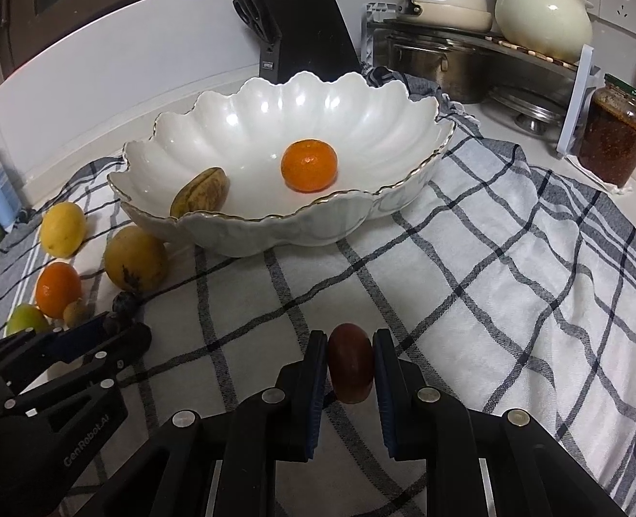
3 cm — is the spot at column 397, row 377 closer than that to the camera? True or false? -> False.
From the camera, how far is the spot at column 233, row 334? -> 16.8 cm.
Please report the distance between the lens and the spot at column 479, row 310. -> 16.1 cm.
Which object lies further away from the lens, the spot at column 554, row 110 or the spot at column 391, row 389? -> The spot at column 554, row 110.
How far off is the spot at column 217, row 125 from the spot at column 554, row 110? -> 51.4 cm.
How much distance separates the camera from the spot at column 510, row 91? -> 35.3 cm.
